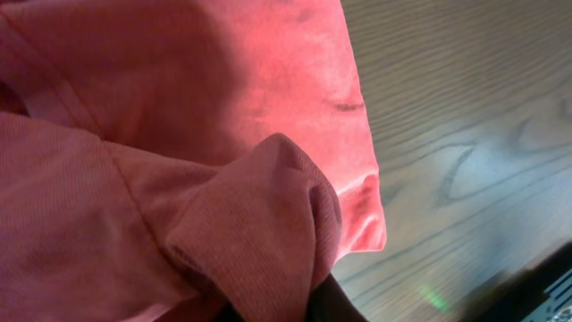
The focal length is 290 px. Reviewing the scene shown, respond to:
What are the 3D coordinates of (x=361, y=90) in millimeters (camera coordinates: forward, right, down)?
(194, 49, -47)

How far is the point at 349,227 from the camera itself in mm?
203

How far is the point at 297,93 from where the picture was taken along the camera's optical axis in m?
0.16

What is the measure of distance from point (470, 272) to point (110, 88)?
0.35m

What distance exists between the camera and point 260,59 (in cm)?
15.0

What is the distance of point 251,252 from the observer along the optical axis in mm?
72

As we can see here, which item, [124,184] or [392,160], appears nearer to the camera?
[124,184]

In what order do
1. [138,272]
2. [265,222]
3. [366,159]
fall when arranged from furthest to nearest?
[366,159]
[138,272]
[265,222]

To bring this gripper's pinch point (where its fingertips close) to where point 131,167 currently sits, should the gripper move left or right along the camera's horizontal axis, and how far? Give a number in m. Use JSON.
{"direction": "left", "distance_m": 0.059}

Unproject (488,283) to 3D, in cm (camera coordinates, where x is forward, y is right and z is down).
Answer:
(31.5, 22.0, 13.3)

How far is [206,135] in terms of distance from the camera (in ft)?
0.48

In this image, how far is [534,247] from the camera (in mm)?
337

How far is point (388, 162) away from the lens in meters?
0.22

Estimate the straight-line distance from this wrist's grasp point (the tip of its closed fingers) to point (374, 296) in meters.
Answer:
0.19

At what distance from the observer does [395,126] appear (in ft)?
0.70

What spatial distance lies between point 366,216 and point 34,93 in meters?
0.20

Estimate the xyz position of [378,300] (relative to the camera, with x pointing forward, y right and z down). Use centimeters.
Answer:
(25.1, 7.8, 12.1)

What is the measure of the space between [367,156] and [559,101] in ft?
0.81

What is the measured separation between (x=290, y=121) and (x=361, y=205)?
0.08 metres

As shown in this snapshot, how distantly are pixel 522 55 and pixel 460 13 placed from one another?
8.7cm

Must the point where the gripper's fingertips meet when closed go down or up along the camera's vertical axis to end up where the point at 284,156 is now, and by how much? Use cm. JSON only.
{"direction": "up", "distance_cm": 3.5}

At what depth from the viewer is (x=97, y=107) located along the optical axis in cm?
12.8

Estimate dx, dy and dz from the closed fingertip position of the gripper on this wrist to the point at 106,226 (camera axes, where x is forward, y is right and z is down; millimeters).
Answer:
(8, -64, -10)

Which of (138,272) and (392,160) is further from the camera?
(392,160)

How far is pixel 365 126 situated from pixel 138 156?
132 mm

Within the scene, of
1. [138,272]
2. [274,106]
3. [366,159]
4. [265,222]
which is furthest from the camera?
[366,159]

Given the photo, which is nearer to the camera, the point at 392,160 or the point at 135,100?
the point at 135,100
